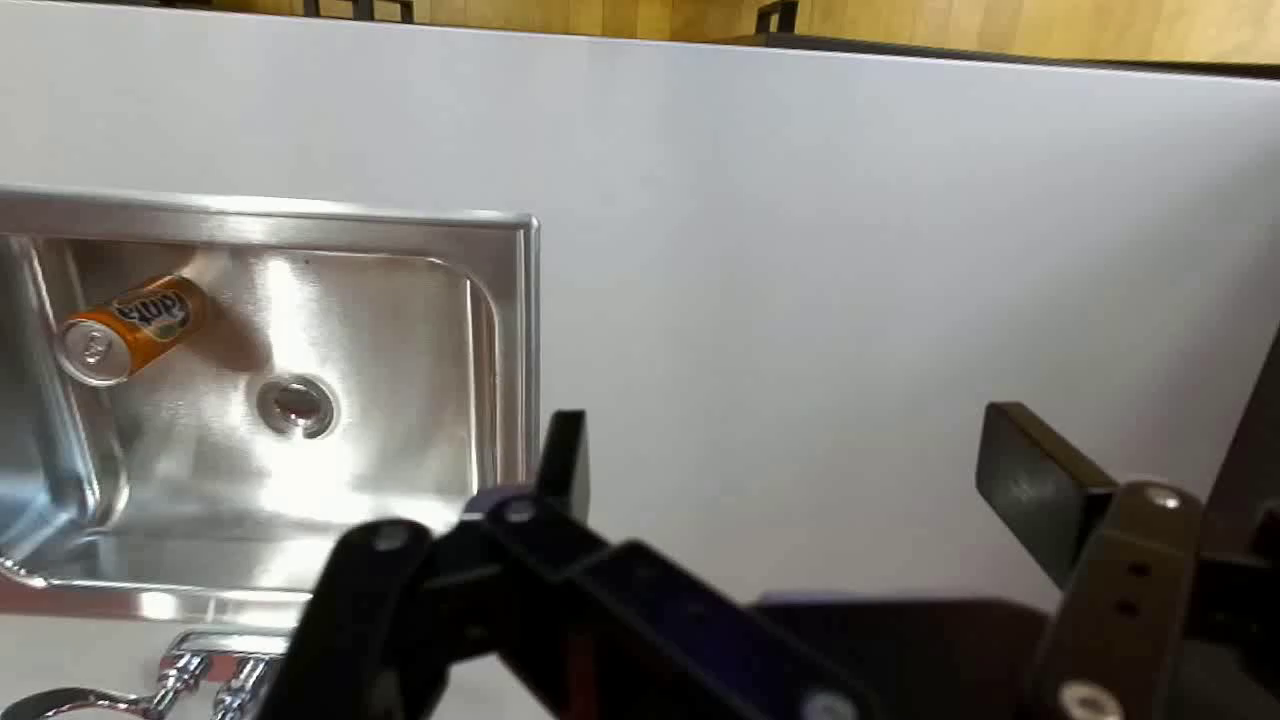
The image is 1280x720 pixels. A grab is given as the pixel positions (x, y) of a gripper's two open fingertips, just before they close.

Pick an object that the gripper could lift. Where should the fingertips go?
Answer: [[83, 295], [154, 377]]

